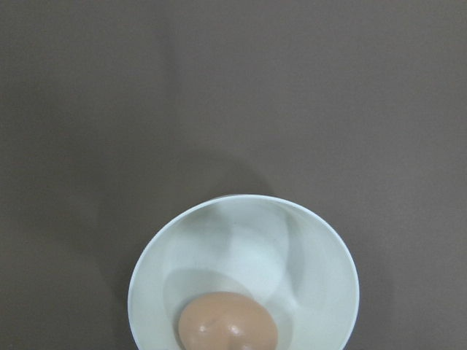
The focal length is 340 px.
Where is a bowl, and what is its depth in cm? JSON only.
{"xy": [263, 248], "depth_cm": 21.6}
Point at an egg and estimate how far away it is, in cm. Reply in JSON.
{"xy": [221, 320], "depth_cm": 19.3}
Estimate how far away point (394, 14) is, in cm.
19.7
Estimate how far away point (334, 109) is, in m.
0.205
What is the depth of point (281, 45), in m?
0.195
